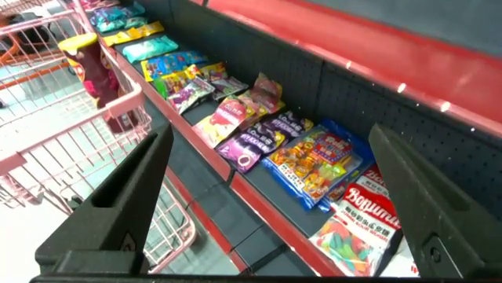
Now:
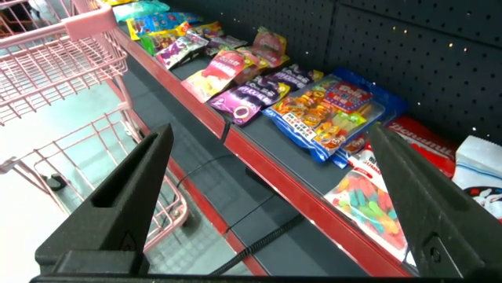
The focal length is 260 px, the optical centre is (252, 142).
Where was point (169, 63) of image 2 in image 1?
[181, 108]
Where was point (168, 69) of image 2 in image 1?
[180, 114]
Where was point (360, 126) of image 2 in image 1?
[341, 176]
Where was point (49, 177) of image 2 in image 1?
[69, 199]
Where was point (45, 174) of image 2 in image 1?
[66, 197]
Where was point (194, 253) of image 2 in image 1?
[201, 269]
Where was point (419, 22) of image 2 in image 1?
[388, 94]
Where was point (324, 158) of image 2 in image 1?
[310, 206]
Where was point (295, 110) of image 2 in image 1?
[288, 161]
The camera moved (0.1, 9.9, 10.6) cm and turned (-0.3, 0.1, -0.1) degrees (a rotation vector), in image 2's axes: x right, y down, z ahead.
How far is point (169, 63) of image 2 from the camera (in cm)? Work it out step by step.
In image 1: (181, 108)
Lens distortion: small
With the camera's turn undone = (181, 108) rotated by (0.3, -0.1, 0.1) degrees = (181, 106)
Disparity in y = 106 - 63 = 43 px
Pixels from centre = 106 - 142 = -36 px
Depth = (focal length × move down - pixels from centre × move ahead) / disparity = (260 × 9.9 - (-36) × 10.6) / 43 = (2574 - (-381.6)) / 43 = 2955.6 / 43 = 68.7 cm
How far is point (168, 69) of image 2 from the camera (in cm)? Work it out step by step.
In image 1: (180, 114)
Lens distortion: small
With the camera's turn undone = (180, 114) rotated by (0.3, -0.1, 0.1) degrees = (180, 112)
Disparity in y = 112 - 69 = 43 px
Pixels from centre = 112 - 142 = -30 px
Depth = (focal length × move down - pixels from centre × move ahead) / disparity = (260 × 9.9 - (-30) × 10.6) / 43 = (2574 - (-318)) / 43 = 2892 / 43 = 67.3 cm
